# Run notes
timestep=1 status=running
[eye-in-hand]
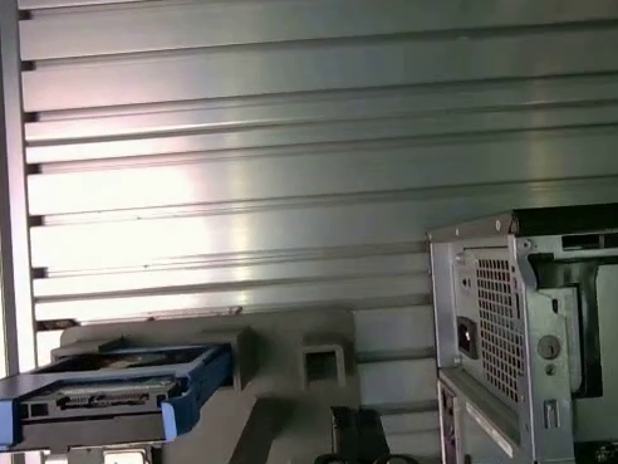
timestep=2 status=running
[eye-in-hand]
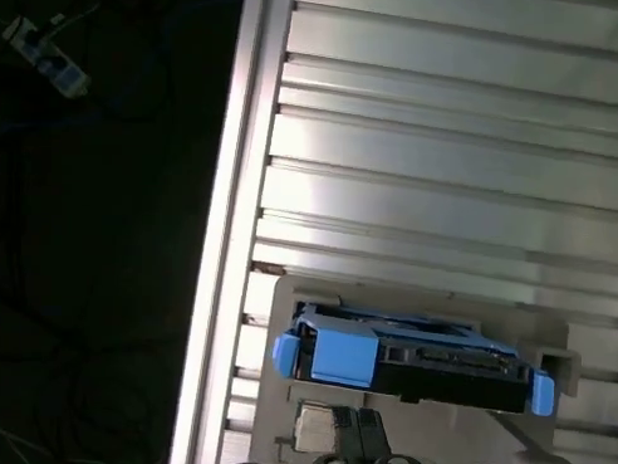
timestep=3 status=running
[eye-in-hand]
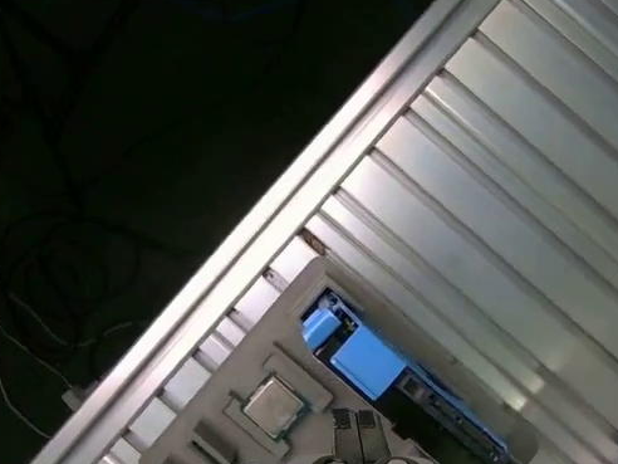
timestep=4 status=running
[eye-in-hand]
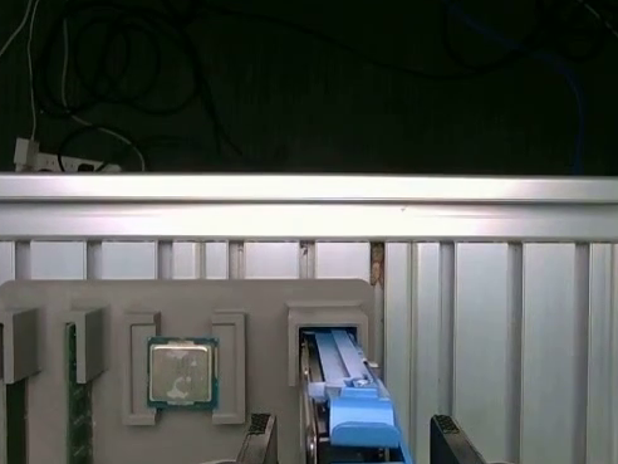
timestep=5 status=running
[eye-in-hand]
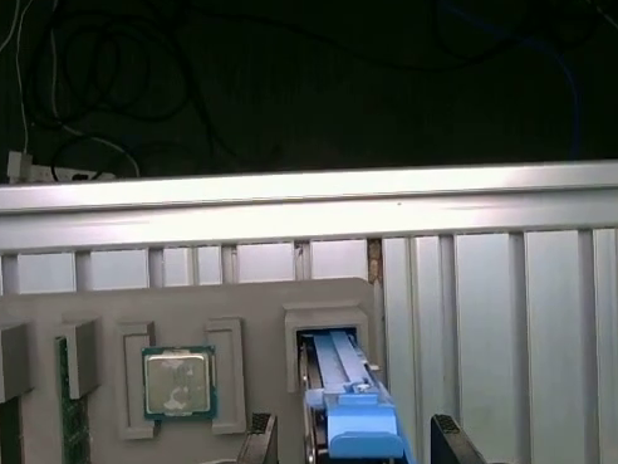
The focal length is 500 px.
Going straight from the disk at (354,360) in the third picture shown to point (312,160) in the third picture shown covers 19.6 cm.
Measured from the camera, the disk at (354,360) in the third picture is 20.8 cm away.
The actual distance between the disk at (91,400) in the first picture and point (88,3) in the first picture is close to 31.0 cm.
